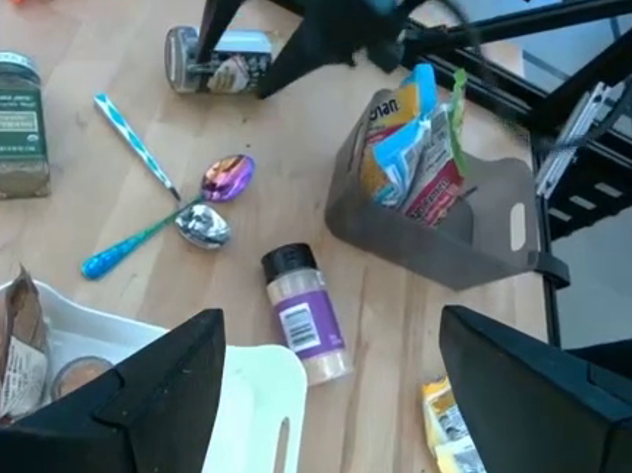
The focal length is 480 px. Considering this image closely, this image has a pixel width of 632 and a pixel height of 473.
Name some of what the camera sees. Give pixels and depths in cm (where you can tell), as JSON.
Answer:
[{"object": "small jar", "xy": [204, 60]}, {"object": "food packet", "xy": [18, 355], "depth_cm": 23.1}]

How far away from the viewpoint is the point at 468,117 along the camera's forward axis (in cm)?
64.1

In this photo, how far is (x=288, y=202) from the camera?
0.46 meters

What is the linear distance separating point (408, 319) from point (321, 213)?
13.2cm

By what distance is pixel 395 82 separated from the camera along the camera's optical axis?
0.61 meters

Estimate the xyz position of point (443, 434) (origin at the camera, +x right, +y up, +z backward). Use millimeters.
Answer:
(105, -164, -399)

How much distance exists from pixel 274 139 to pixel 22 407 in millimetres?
326

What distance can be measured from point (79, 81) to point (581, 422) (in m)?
0.46

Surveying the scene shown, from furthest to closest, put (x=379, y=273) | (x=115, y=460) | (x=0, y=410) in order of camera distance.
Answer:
(x=379, y=273) > (x=0, y=410) > (x=115, y=460)

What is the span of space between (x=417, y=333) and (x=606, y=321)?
1811 mm

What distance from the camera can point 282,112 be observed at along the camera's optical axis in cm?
50.2

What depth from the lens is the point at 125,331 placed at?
315 millimetres

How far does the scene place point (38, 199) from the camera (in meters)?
0.35

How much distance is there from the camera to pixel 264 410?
350mm

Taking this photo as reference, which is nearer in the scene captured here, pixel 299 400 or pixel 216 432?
pixel 299 400

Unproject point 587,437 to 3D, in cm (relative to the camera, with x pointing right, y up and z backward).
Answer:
(3.5, -2.6, -6.4)

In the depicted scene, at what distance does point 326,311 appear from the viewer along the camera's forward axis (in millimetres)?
374
